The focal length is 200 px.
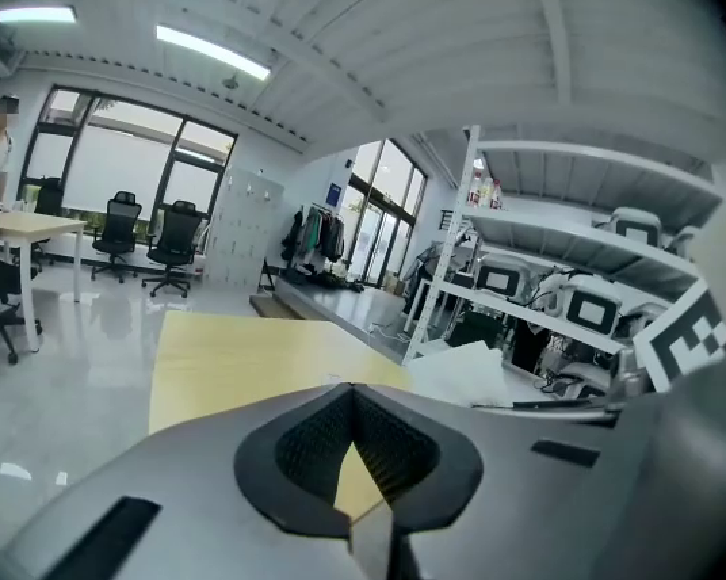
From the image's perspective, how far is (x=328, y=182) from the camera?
12.433 ft

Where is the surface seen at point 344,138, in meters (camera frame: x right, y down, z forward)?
(-0.237, -2.212, 2.564)

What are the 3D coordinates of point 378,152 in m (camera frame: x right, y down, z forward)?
(0.459, -3.646, 4.808)

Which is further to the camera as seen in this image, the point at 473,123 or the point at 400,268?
the point at 400,268

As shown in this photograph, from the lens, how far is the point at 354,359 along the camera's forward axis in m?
0.566

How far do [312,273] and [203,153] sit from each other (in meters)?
2.844

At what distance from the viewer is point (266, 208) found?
276.3cm

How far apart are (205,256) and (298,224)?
1.654 metres

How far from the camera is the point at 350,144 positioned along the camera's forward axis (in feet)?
8.351

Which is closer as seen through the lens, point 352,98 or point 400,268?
point 352,98

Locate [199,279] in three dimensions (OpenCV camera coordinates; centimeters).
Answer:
(-249.1, -14.8, 258.1)

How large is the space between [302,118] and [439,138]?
4.292 metres

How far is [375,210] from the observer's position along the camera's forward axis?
211.62 inches

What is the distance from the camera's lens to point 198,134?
214.2cm

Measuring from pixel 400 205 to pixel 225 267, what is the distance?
513.5 centimetres

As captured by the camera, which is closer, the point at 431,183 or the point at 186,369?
the point at 186,369

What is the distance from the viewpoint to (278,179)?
122.88 inches

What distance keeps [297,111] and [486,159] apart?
8.863 ft

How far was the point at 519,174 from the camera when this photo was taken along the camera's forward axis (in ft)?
3.343

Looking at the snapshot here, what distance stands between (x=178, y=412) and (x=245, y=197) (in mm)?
3121

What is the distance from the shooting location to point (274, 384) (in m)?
0.342

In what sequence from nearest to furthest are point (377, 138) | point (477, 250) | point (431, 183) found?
point (477, 250) < point (377, 138) < point (431, 183)

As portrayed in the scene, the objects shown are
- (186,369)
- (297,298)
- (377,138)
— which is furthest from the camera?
(297,298)
